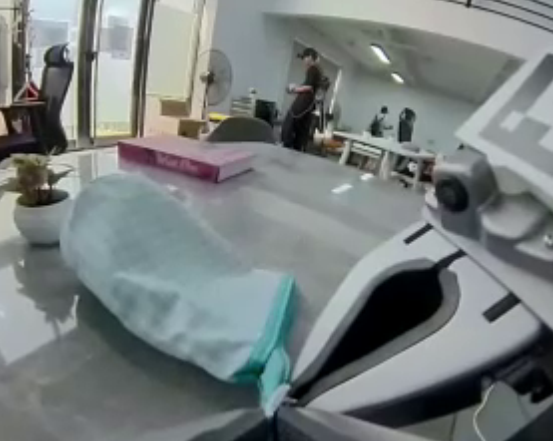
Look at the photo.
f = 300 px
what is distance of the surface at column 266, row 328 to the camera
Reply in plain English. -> 18.3 centimetres from the camera.
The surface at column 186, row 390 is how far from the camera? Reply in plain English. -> About 15.2 centimetres from the camera.
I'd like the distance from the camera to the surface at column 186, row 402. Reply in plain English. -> It's roughly 14.5 centimetres from the lens.
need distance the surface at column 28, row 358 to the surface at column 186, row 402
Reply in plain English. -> Just about 10.5 centimetres.
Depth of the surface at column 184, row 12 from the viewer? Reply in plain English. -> Close to 361.3 centimetres.
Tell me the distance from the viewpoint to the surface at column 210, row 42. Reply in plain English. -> I'd say 386.8 centimetres.
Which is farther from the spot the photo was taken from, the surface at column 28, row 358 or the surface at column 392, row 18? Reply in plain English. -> I'd go with the surface at column 392, row 18.
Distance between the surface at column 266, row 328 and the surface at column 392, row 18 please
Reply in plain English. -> Close to 490.4 centimetres.
